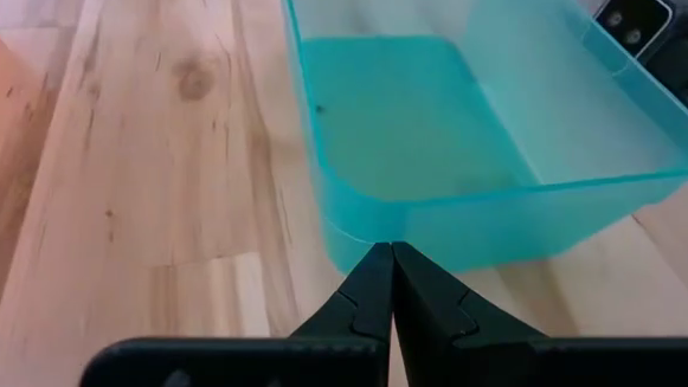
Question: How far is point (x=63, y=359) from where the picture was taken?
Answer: From the viewpoint of this photo, point (x=63, y=359) is 12.6 centimetres away.

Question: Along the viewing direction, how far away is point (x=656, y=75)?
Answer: Point (x=656, y=75) is at a depth of 21.6 centimetres.

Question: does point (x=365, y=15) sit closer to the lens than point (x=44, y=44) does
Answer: no

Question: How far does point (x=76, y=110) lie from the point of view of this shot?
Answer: Point (x=76, y=110) is at a depth of 19.1 centimetres.

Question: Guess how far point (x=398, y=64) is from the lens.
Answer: The camera's distance to point (x=398, y=64) comes out to 23.5 centimetres.

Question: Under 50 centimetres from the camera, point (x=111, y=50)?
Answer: yes

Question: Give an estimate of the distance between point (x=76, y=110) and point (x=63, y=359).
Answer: The Euclidean distance from point (x=76, y=110) to point (x=63, y=359) measures 12.1 centimetres.

